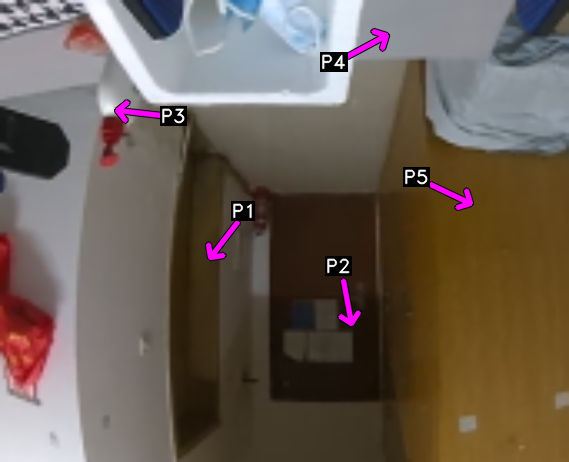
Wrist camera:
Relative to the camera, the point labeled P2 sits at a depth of 3.71 meters.
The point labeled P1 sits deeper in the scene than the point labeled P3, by 2.48 meters.
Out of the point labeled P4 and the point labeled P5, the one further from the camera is the point labeled P5.
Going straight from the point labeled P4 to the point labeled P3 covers 0.34 meters.
